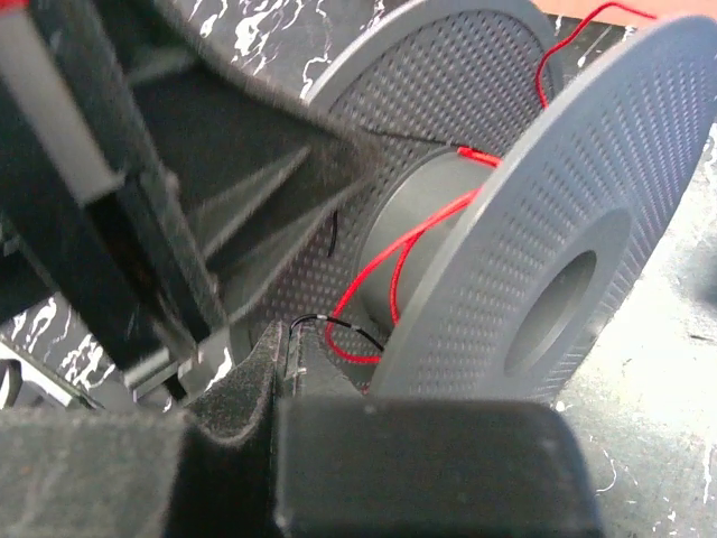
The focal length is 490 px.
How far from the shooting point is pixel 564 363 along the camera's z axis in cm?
21.6

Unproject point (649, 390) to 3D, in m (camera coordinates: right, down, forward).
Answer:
(0.149, 0.063, 0.261)

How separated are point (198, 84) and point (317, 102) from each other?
1.87 inches

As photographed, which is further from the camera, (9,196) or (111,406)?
(111,406)

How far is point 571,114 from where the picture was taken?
107mm

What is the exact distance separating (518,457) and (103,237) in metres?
0.08

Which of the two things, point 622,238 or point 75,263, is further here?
point 622,238

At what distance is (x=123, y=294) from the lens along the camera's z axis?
0.08 m

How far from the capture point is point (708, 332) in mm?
258

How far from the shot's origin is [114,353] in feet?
0.29

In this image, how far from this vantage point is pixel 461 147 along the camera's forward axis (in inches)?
7.49

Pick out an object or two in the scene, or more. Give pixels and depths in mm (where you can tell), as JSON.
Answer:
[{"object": "spool", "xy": [558, 203], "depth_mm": 125}, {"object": "thin black cable", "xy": [345, 324]}, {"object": "red cable", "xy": [411, 235]}]

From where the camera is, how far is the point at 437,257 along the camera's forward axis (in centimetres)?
10.6

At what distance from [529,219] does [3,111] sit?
10.5 cm

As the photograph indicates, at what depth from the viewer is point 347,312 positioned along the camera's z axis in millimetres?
187

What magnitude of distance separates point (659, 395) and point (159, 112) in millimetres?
271

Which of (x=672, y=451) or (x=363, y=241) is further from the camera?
(x=672, y=451)

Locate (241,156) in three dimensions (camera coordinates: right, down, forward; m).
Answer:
(-0.029, -0.028, 0.118)
